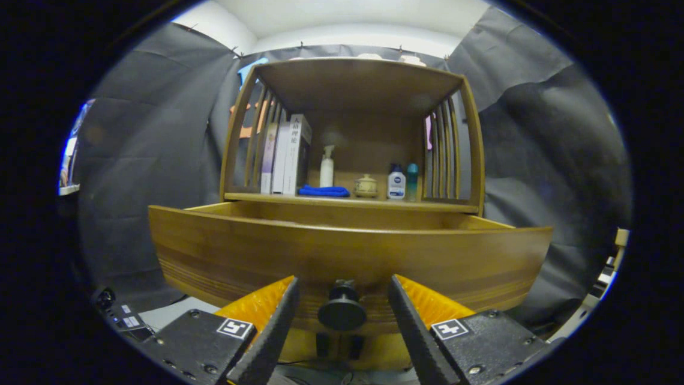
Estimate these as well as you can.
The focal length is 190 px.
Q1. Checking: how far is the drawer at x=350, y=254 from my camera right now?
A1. Roughly 5.5 inches.

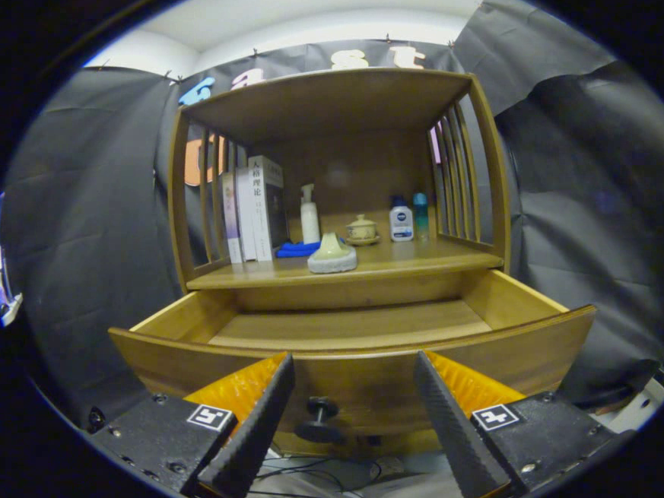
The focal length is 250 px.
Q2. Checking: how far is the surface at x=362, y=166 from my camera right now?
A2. Roughly 25.4 inches.

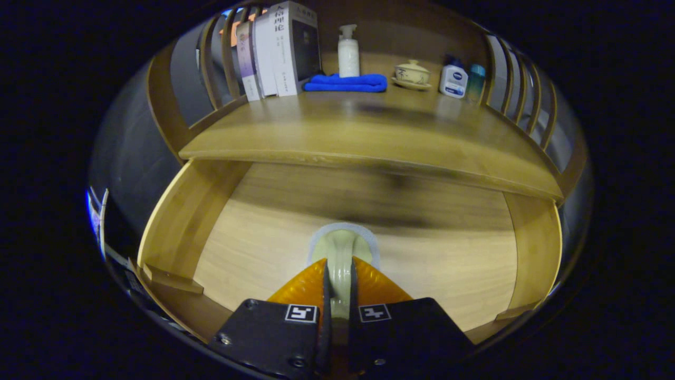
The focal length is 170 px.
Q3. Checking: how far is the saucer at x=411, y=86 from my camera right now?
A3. Roughly 9.8 inches.

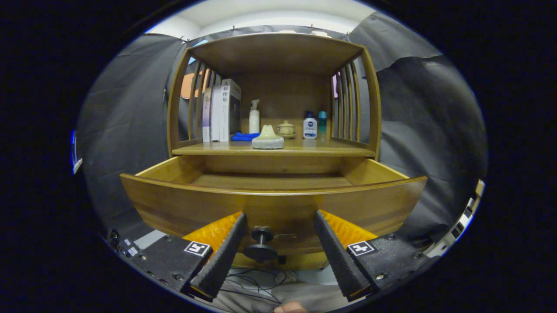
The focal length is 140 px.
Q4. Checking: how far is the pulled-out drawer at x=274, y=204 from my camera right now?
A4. Roughly 5.3 inches.

